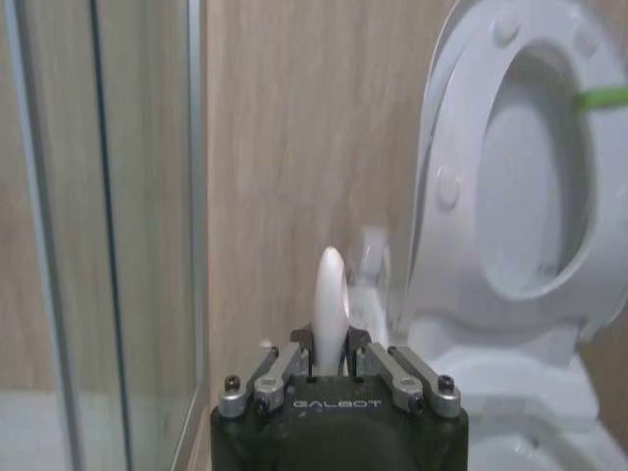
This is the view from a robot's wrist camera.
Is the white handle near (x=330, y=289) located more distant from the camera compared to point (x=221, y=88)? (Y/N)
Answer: N
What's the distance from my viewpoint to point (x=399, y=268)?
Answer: 54.6 cm
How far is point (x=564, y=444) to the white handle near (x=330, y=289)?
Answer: 57.9 cm
